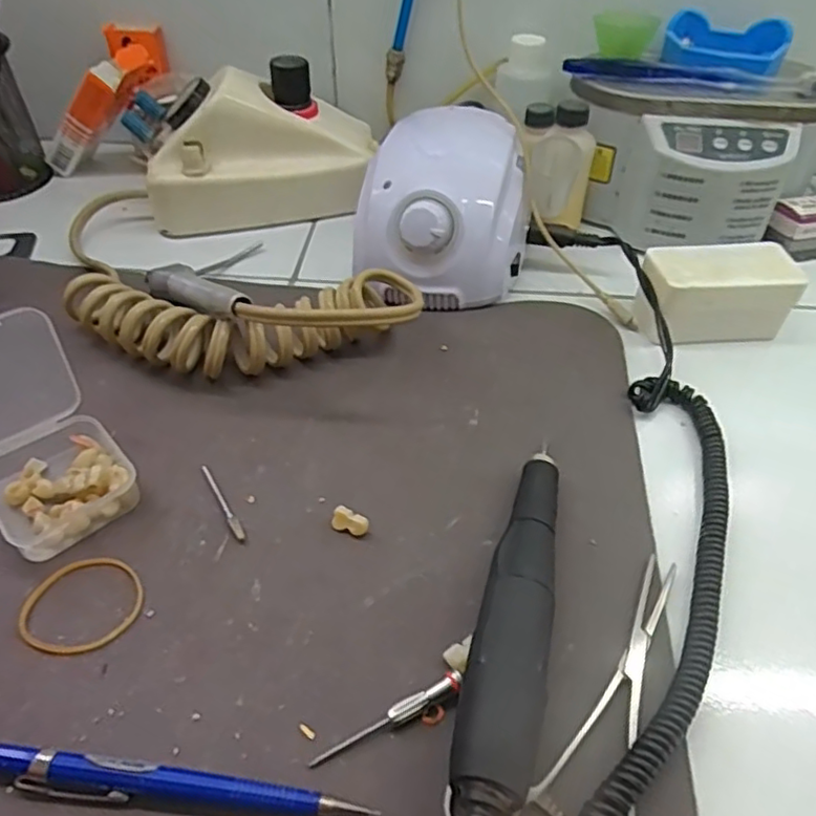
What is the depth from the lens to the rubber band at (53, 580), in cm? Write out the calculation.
Edges: (21, 607), (143, 606)
Physical span across the line of sight ≈ 4.9 cm
Span in pixels = √((143 - 21)² + (607 - 606)²) = 122 px
Focal length ≈ 640 px
Depth = focal length · physical span / span in pixels = 640 · 4.9 / 122 = 25.7 cm
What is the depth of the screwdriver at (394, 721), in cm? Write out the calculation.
Edges: (310, 769), (461, 677)
Physical span across the line of sight ≈ 6.2 cm
Span in pixels = √((461 - 310)² + (769 - 677)²) = 177 px
Depth = focal length · physical span / span in pixels = 640 · 6.2 / 177 = 22.4 cm
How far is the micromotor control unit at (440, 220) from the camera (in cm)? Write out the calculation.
Edges: (440, 106), (440, 310)
Physical span across the line of sight ≈ 13.1 cm
Span in pixels = 310 - 106 = 204 px
Depth = focal length · physical span / span in pixels = 640 · 13.1 / 204 = 41.1 cm
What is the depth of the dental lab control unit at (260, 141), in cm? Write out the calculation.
Edges: (151, 157), (372, 157)
Physical span across the line of sight ≈ 16.0 cm
Span in pixels = 372 - 151 = 221 px
Depth = focal length · physical span / span in pixels = 640 · 16.0 / 221 = 46.3 cm
